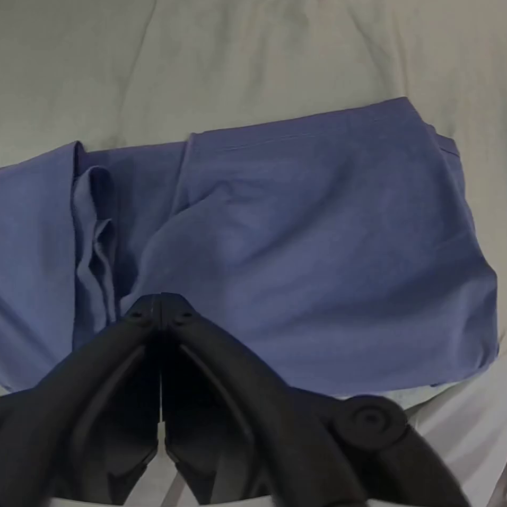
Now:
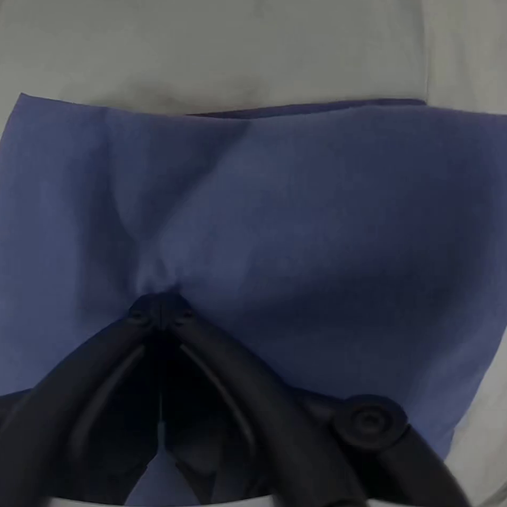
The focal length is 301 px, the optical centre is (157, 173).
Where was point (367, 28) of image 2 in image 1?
[95, 110]
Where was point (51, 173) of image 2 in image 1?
out of view
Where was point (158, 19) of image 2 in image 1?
[2, 122]
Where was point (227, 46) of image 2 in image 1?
[30, 134]
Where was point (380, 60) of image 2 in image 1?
[97, 127]
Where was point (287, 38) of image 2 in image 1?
[56, 125]
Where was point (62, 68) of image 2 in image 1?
out of view
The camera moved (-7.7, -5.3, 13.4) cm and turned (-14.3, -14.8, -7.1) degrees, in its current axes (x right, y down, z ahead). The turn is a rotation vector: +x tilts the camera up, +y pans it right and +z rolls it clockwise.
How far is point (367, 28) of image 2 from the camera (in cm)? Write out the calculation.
Same point in image 1: (95, 110)
Lens distortion: too large to triangulate
Depth by eye ≈ 10.9 cm
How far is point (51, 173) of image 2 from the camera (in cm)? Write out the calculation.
Same point in image 1: out of view, so can't triangulate
Depth by eye ≈ 13.2 cm
